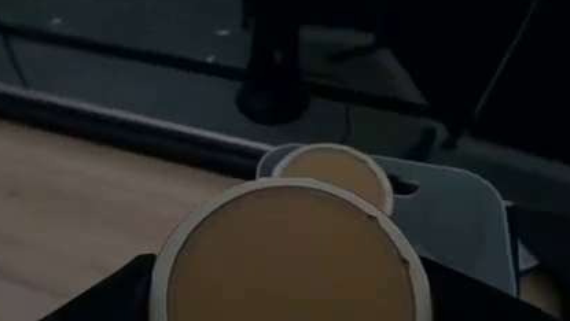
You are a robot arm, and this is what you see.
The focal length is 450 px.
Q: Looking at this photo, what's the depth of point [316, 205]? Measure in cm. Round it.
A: 10
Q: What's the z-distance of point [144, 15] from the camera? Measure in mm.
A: 1936
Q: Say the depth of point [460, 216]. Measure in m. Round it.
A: 0.28
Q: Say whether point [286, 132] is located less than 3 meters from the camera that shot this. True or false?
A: true
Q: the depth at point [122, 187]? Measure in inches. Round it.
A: 14
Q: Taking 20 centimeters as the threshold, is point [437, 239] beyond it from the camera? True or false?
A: true
